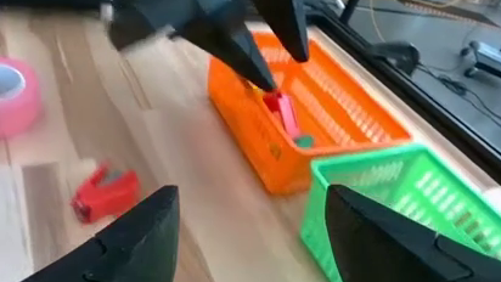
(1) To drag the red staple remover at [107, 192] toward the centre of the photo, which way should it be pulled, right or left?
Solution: right
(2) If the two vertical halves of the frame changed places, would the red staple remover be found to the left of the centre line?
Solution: no
